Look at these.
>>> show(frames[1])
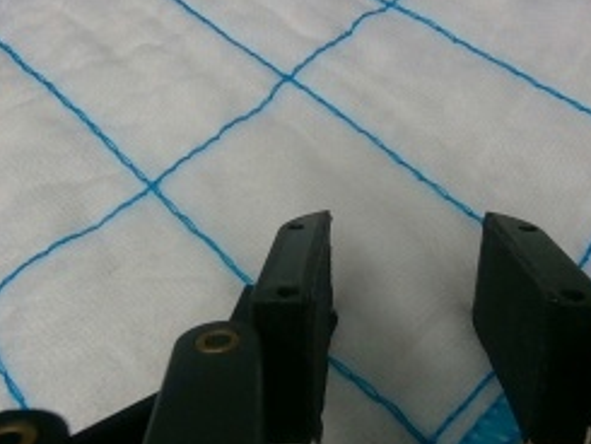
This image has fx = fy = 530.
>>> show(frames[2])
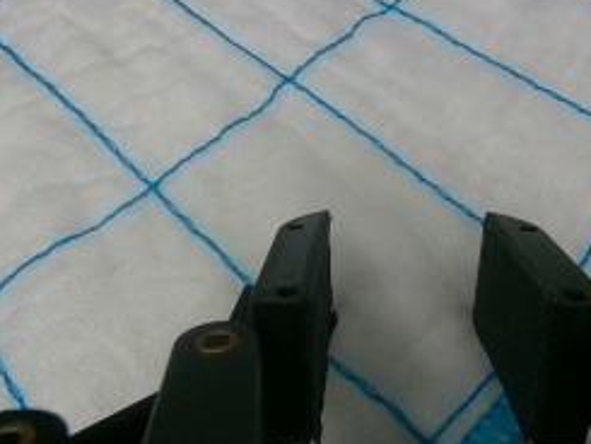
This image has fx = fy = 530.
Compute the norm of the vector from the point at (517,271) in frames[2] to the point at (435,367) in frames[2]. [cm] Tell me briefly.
Around 3.8 centimeters.
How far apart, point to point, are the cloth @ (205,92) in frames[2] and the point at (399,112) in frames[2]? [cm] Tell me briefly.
Somewhere around 5.5 centimeters.
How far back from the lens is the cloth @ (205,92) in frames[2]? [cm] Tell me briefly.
15.2 centimeters from the camera.
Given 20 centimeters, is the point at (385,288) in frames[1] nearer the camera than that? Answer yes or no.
yes
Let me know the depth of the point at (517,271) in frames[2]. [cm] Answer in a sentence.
The depth is 7.3 centimeters.
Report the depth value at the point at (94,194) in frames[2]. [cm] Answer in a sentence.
It's about 13.7 centimeters away.
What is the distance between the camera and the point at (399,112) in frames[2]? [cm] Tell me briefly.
Somewhere near 14.2 centimeters.
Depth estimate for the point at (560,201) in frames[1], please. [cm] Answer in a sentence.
I'd say 12.1 centimeters.
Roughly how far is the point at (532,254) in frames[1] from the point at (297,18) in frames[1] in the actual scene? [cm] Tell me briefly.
Roughly 11.8 centimeters in a straight line.
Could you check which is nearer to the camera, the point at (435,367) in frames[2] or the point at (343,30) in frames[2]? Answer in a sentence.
It looks like the point at (435,367) in frames[2] is nearer.
